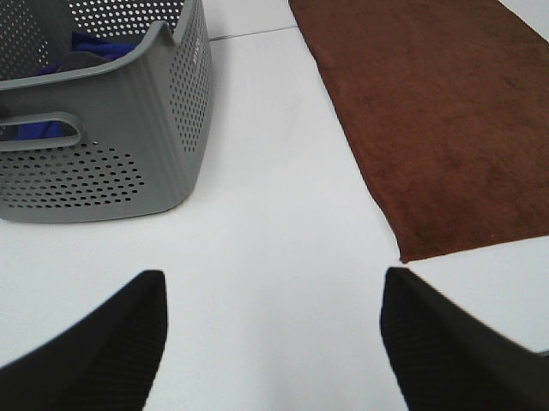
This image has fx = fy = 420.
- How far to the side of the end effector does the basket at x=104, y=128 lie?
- 0.139 meters left
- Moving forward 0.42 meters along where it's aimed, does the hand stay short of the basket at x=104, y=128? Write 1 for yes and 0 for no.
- 0
